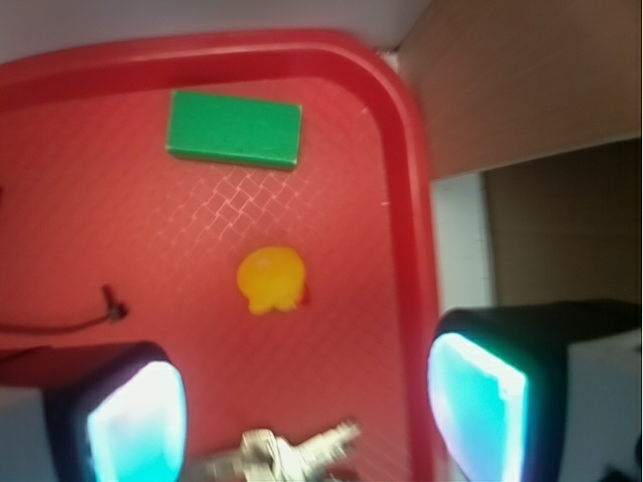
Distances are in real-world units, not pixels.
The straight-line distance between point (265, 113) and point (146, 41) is 64mm.
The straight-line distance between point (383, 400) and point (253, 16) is 201mm.
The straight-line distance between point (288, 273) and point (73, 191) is 114mm.
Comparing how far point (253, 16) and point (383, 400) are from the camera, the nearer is point (253, 16).
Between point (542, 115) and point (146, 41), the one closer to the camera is point (542, 115).
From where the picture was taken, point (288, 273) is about 152mm away.
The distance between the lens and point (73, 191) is 157mm.
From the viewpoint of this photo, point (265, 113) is 156mm away.
